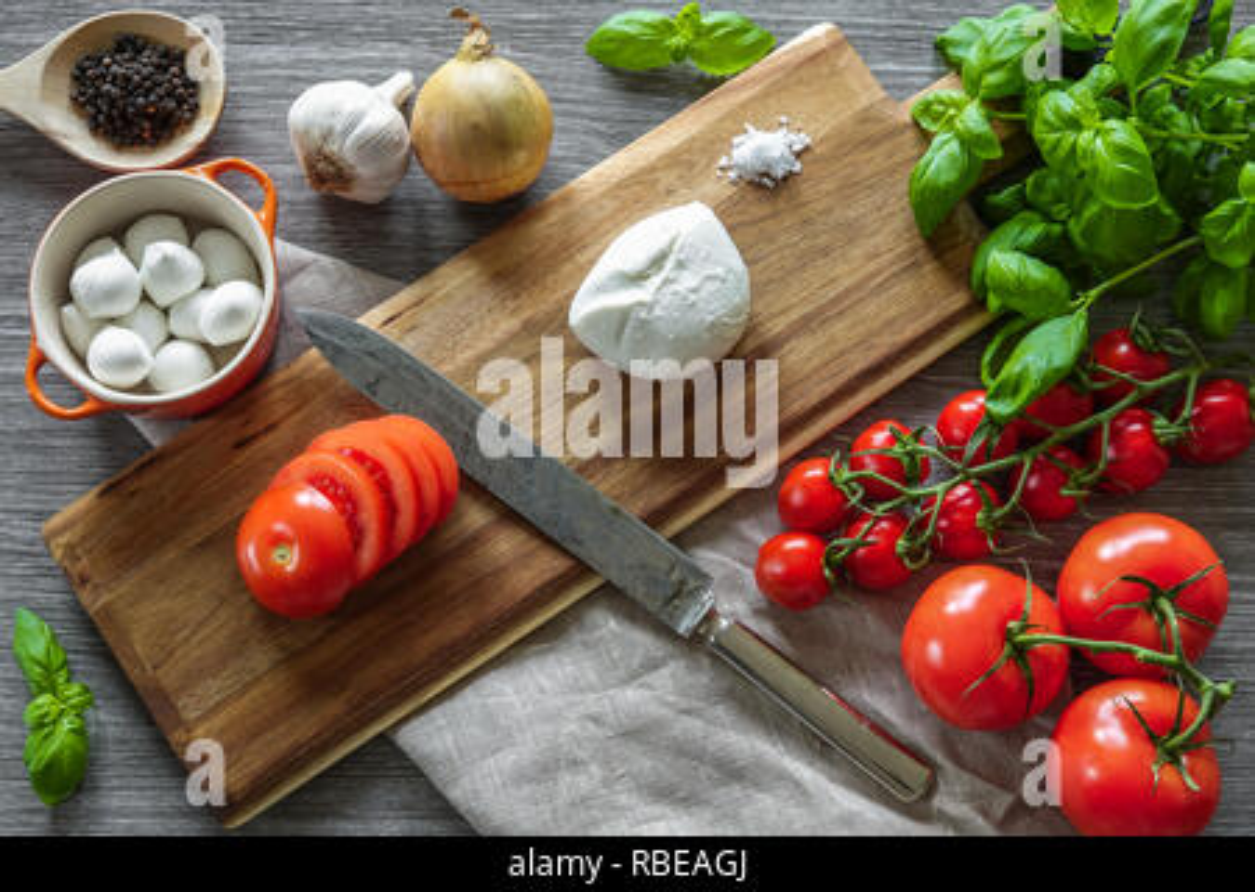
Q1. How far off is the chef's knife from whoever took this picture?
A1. 69.7 cm.

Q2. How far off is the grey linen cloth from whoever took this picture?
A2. 70.6 cm.

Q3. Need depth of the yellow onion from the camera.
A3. 69.1 cm.

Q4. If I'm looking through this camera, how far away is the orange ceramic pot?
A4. 69.9 cm.

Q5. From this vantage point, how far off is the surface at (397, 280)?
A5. 73.9 cm.

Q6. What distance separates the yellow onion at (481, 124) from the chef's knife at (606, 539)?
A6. 17.7 cm.

